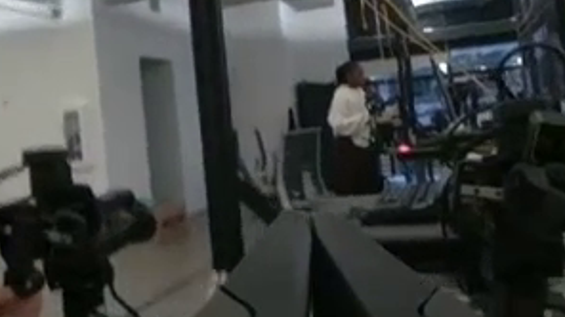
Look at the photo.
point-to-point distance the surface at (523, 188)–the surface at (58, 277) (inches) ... 24.7
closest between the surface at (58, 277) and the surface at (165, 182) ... surface at (58, 277)
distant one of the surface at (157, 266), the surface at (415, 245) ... surface at (157, 266)
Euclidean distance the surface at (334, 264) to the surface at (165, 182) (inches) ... 215.0
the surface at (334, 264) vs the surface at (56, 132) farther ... surface at (56, 132)
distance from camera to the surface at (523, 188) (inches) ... 22.2
